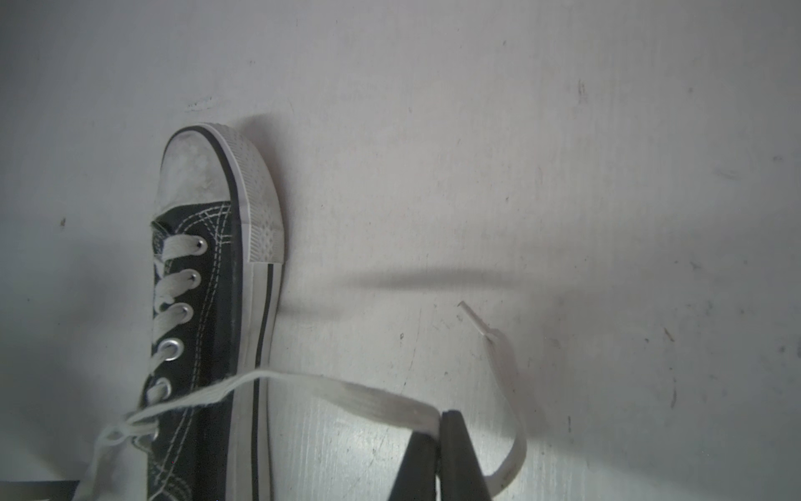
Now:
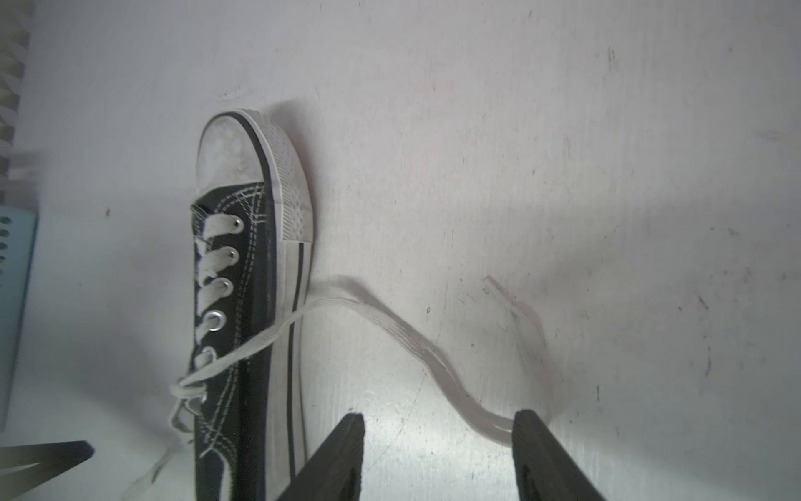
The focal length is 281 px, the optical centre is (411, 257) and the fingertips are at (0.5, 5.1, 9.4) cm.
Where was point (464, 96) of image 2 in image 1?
[440, 120]
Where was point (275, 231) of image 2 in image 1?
[241, 252]
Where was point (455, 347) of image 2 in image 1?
[428, 375]
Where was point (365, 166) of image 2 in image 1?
[339, 185]
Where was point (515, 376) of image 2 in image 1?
[488, 405]
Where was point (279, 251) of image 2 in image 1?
[245, 274]
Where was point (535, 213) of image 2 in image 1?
[508, 240]
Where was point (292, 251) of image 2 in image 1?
[260, 273]
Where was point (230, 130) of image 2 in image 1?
[195, 146]
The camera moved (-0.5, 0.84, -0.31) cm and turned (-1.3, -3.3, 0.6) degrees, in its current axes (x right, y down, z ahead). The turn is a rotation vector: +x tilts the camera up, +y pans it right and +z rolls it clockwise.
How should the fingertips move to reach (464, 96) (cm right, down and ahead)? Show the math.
Same point in image 1: (440, 120)
Lens distortion: small, but non-square pixels can throw off triangulation
Estimated depth ~ 15.0 cm
Right of the camera ~ 2.8 cm
Down from the camera ~ -8.0 cm
Offset = (right, down, depth) - fingertips = (2.8, -8.0, 15.0) - (0.5, 5.1, 9.4) = (2.3, -13.1, 5.6) cm
Between the fingers? no
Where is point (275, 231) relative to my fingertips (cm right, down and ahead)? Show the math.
Same point in image 1: (241, 252)
Lens distortion: small, but non-square pixels can throw off triangulation
Estimated depth ~ 15.9 cm
Right of the camera = (x - centre x) * depth / focal length = (275 - 411) * 15.9 / 281 = -7.7 cm
Down from the camera = (y - centre y) * depth / focal length = (231 - 257) * 15.9 / 281 = -1.5 cm
Offset = (right, down, depth) - fingertips = (-7.7, -1.5, 15.9) - (0.5, 5.1, 9.4) = (-8.2, -6.6, 6.5) cm
Between the fingers? no
